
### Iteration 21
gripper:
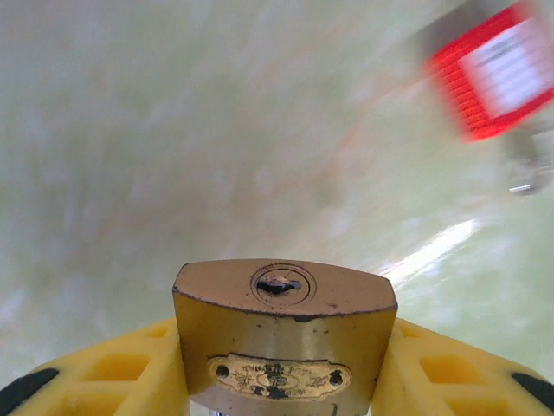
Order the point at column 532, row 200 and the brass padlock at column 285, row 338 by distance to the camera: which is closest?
the brass padlock at column 285, row 338
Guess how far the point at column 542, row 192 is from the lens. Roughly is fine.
17cm

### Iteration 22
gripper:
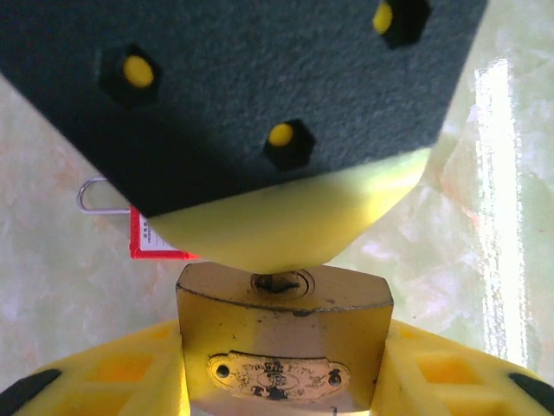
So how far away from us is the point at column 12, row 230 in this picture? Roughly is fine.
28cm
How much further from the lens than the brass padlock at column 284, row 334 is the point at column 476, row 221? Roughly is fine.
12cm
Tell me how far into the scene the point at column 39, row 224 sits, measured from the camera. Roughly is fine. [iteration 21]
15cm
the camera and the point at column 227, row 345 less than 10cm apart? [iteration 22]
yes
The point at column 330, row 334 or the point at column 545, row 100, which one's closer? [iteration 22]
the point at column 330, row 334
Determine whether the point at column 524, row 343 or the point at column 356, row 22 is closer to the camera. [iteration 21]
the point at column 356, row 22
